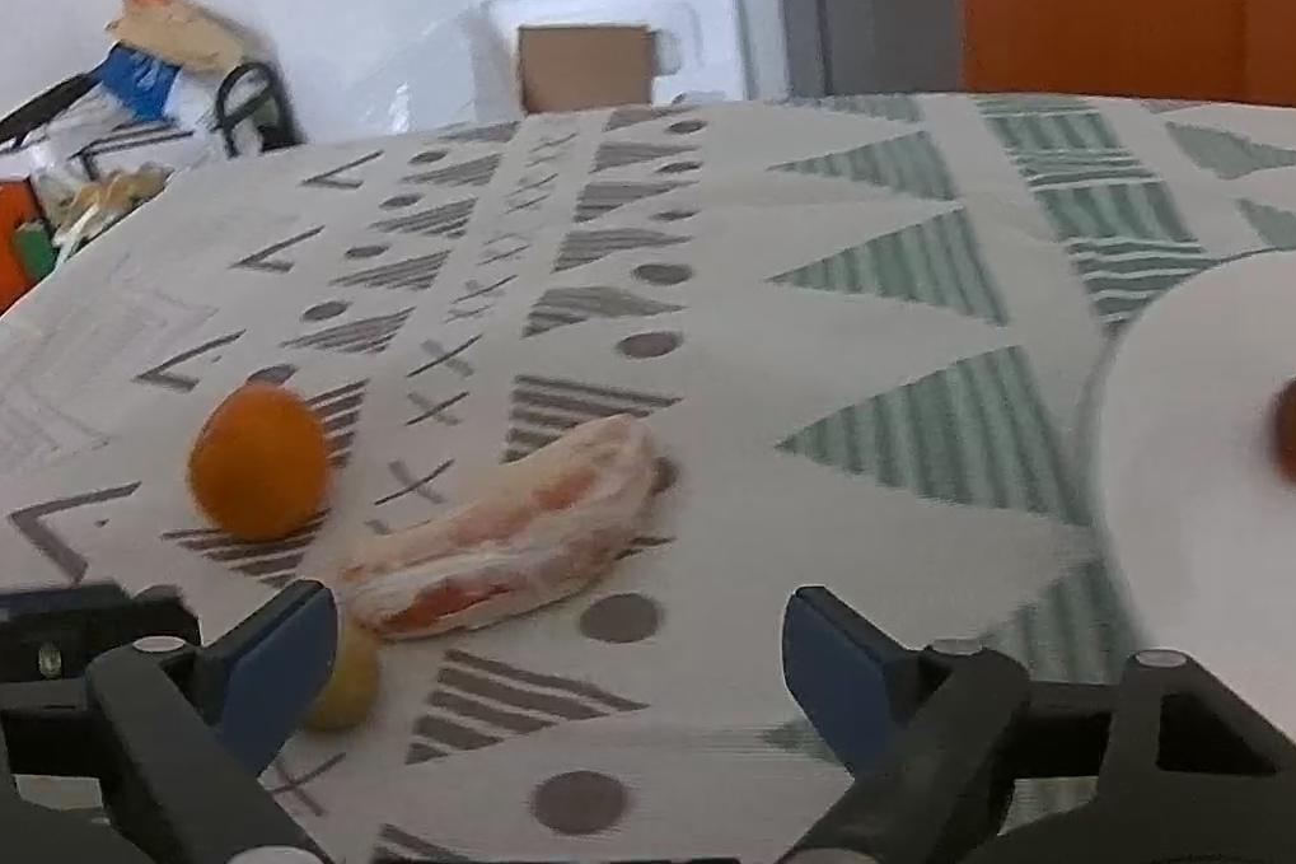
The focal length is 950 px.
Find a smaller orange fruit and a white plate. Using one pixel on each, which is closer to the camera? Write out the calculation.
Smaller orange fruit: at (257, 457), depth ~ 24.1 cm
White plate: at (1225, 561), depth ~ 16.6 cm
Compare the depths: 16.6 < 24.1
Closer: white plate
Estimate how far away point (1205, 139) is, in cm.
34.2
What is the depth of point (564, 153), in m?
0.438
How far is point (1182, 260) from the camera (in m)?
0.273
